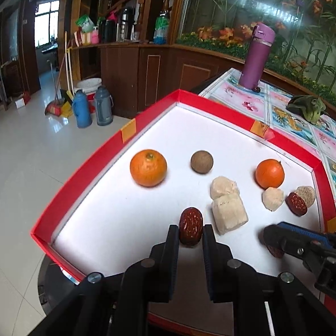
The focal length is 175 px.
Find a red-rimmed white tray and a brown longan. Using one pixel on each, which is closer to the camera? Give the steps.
Red-rimmed white tray: at (83, 176), depth ≈ 12.1 cm
Brown longan: at (201, 161), depth ≈ 15.8 cm
Compare the depths: 12.1 < 15.8
Answer: red-rimmed white tray
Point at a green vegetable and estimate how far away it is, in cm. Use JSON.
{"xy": [309, 108], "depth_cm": 36.4}
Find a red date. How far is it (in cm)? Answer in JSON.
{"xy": [296, 203], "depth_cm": 16.2}
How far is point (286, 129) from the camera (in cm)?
31.1
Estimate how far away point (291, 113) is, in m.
0.396
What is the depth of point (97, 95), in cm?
114.1
